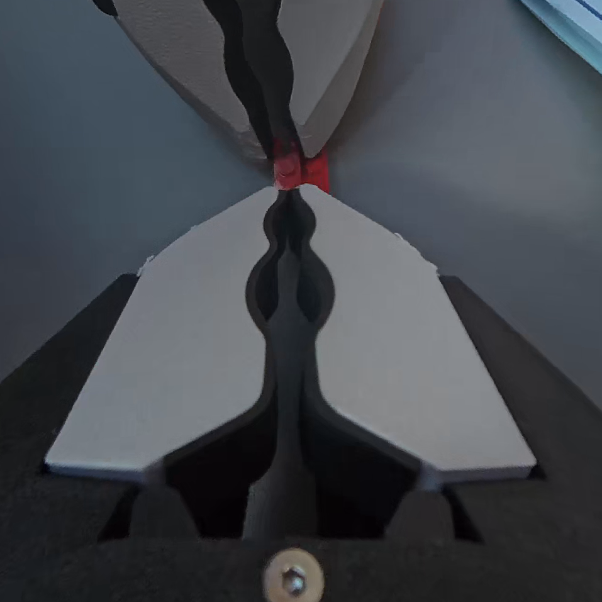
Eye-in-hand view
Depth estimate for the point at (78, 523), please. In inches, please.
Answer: 2.4 inches
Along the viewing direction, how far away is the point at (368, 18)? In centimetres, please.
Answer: 10.8 centimetres
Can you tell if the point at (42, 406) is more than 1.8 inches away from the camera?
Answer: yes
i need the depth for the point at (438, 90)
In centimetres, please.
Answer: 15.1 centimetres
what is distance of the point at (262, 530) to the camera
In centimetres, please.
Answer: 15.3 centimetres
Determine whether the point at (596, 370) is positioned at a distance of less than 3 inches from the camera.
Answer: no
